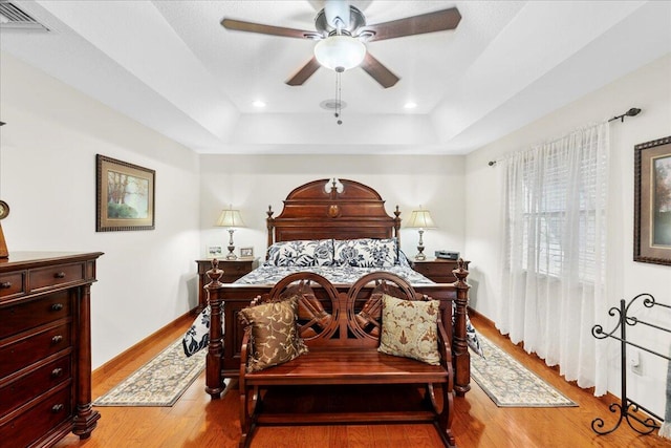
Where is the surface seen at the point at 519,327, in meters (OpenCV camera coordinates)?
(1.95, 1.10, 3.25)

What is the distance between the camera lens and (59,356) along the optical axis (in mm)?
1785

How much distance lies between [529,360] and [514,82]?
2561 millimetres

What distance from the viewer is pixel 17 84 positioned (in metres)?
2.04

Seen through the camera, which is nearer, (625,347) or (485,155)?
(625,347)

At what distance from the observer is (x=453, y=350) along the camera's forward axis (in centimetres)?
234

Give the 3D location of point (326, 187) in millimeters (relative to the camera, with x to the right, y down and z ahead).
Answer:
(-131, -538, 4508)

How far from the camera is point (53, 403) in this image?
1765 millimetres

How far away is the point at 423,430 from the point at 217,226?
137 inches

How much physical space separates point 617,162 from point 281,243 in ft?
11.1

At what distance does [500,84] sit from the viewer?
2.62m

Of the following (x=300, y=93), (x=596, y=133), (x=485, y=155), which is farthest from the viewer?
(x=485, y=155)

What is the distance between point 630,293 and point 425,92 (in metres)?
2.47

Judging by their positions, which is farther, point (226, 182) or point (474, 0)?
point (226, 182)

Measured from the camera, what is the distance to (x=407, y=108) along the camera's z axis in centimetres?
375

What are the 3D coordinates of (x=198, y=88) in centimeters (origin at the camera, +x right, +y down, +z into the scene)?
(-131, -130, 295)

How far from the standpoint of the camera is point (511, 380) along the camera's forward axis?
2604 mm

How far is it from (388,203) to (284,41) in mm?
2768

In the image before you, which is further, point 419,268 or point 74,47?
point 419,268

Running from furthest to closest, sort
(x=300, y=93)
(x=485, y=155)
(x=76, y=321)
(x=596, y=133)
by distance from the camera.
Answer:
(x=485, y=155) → (x=300, y=93) → (x=596, y=133) → (x=76, y=321)

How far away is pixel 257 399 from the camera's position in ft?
6.88

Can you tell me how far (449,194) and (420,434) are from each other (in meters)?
3.51

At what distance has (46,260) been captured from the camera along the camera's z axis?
5.30 feet
